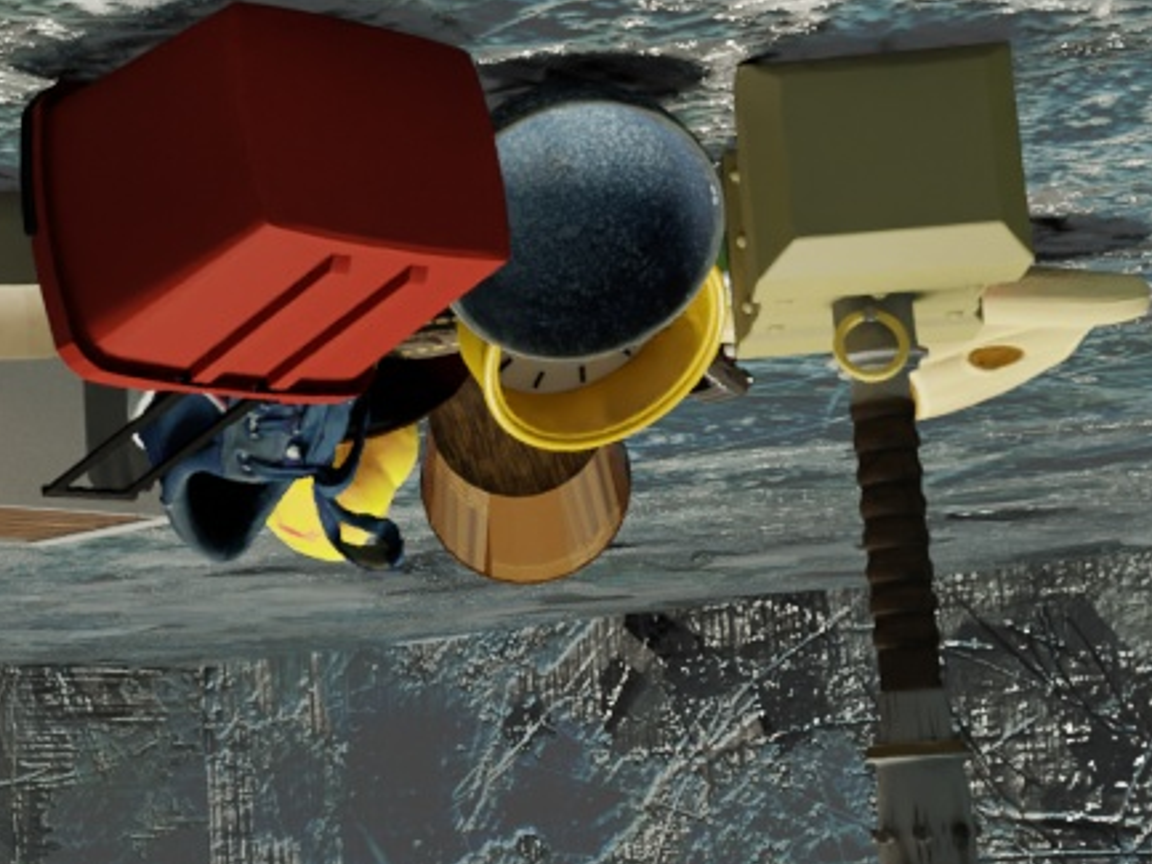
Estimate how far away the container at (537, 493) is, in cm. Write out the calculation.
Opposite edges: (421, 484), (631, 484)
True size: about 12.5 cm
Apparent size = 631 - 421 = 210 px
Focal length: about 2440 px
Depth = focal length * true size / apparent size = 2440 * 12.5 / 210 = 145.2 cm
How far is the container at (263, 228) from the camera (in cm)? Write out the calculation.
Opposite edges: (24, 203), (505, 203)
True size: about 17.8 cm
Apparent size = 505 - 24 = 481 px
Depth = focal length * true size / apparent size = 2440 * 17.8 / 481 = 90.3 cm
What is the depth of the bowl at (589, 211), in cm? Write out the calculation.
Opposite edges: (463, 326), (699, 143)
True size: about 11.6 cm
Apparent size = sqrt((699 - 463)^2 + (326 - 143)^2) = 299 px
Depth = focal length * true size / apparent size = 2440 * 11.6 / 299 = 94.7 cm
